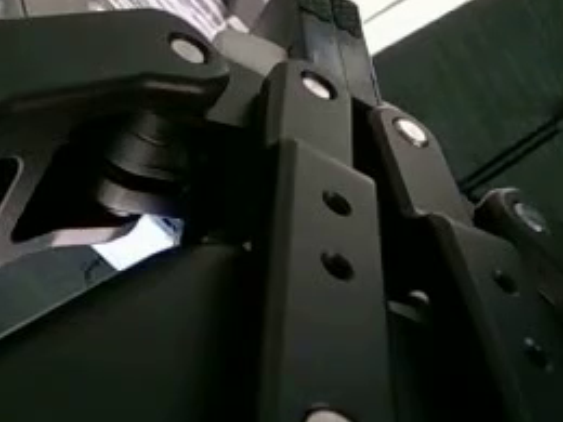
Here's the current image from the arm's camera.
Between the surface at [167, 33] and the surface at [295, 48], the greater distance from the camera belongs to the surface at [295, 48].
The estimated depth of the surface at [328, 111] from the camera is 11.9cm.
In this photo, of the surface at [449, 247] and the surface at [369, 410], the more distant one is the surface at [449, 247].
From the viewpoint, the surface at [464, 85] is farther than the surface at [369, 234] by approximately 118.6cm.
